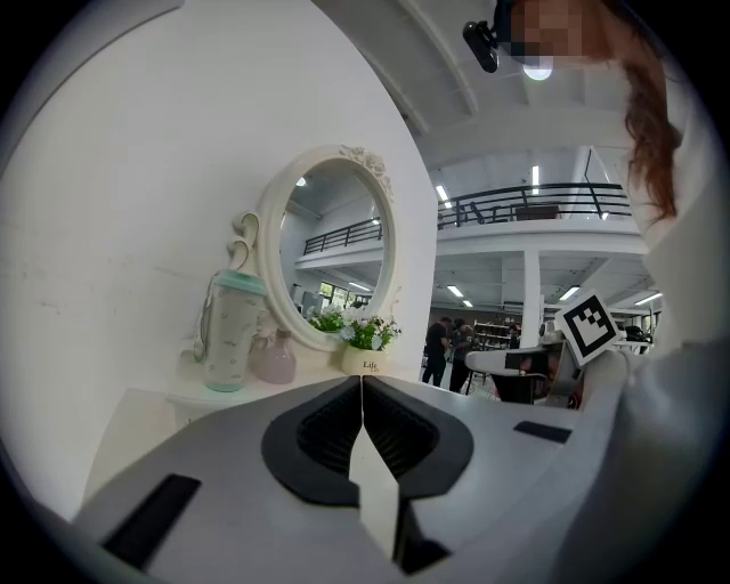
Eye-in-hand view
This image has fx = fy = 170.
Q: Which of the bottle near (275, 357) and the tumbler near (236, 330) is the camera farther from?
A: the bottle
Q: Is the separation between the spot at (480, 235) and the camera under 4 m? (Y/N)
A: Y
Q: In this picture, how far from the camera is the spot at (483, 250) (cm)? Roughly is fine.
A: around 226 cm
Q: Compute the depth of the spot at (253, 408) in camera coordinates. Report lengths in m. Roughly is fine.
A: around 0.06 m
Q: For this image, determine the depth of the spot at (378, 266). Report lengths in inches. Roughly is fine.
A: around 26 in
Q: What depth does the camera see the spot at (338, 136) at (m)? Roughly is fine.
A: around 0.45 m
